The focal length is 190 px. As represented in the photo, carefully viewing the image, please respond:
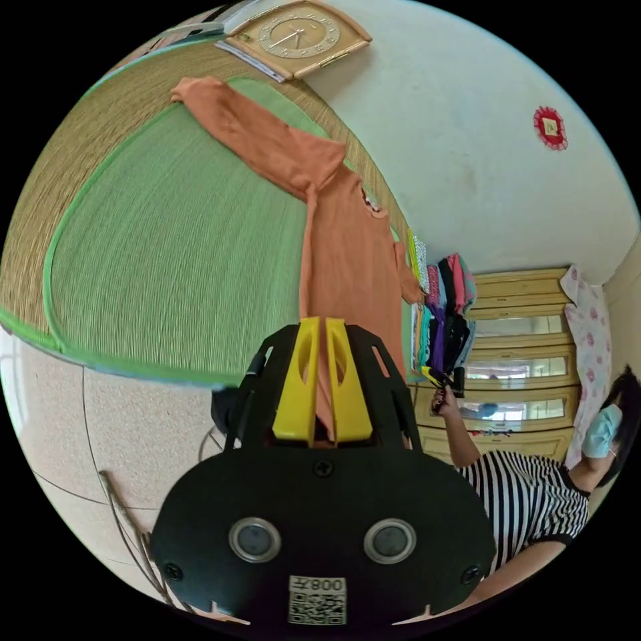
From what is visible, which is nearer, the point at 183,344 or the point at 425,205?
the point at 183,344

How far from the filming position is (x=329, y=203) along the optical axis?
1.405ft

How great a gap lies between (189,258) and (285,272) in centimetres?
16.4

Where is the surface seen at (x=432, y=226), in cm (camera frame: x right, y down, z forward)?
(76.7, -71.4, 109.6)

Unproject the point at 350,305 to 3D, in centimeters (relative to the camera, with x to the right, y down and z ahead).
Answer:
(6.5, -5.4, 46.1)

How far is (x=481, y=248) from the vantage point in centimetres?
116.7

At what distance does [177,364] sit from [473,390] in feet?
6.742

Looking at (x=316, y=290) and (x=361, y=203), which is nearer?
(x=316, y=290)

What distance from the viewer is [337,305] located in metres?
0.421

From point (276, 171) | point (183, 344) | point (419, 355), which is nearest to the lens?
point (183, 344)

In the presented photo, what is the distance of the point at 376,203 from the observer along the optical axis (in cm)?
67.9

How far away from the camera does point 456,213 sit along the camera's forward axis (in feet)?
3.011

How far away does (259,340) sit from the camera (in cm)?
27.9

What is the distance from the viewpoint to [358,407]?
0.233 ft

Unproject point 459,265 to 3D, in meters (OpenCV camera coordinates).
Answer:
(1.081, -0.495, 1.234)

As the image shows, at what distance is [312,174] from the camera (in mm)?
336

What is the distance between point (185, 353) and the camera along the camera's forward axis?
0.197m

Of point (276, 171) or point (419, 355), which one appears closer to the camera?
point (276, 171)

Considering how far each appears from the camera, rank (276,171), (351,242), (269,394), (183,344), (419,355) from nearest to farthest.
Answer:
(269,394)
(183,344)
(276,171)
(351,242)
(419,355)

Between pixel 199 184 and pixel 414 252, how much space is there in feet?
3.976

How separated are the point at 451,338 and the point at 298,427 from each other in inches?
56.54

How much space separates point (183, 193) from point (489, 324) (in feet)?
7.047
